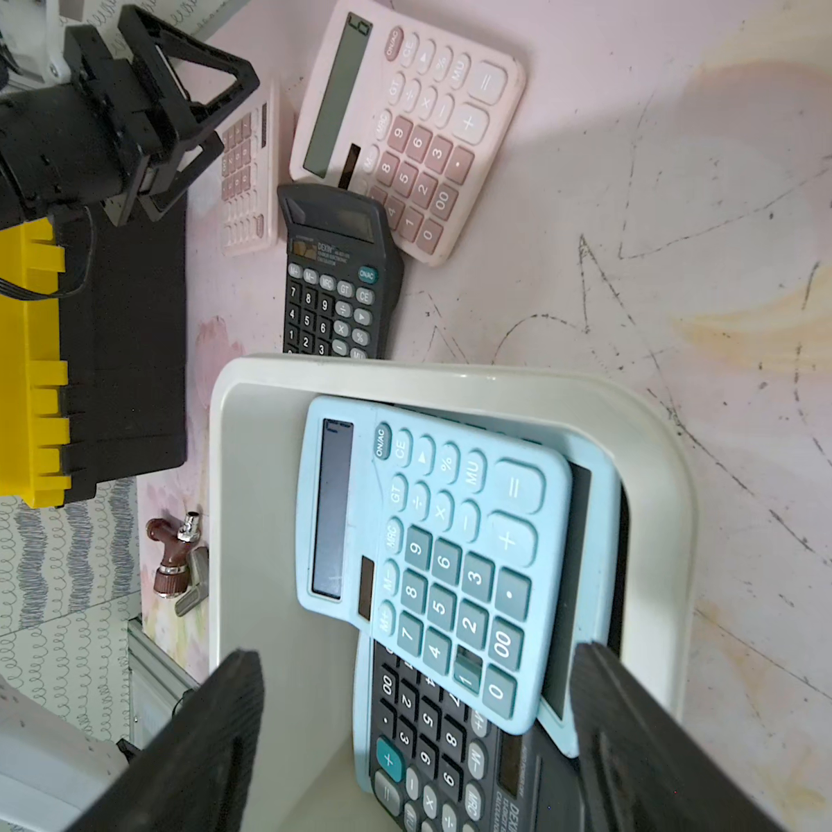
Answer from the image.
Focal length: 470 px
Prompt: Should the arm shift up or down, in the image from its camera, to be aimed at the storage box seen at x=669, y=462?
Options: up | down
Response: up

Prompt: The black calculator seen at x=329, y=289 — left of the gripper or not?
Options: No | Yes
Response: Yes

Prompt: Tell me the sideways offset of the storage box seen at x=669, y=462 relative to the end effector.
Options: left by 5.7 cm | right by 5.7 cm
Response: right by 5.7 cm

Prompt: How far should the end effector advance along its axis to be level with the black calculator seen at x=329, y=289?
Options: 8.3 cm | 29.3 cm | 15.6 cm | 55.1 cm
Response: 29.3 cm

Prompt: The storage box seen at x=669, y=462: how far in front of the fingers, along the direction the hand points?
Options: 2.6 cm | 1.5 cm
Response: 2.6 cm

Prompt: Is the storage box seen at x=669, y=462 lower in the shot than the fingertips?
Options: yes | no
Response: no

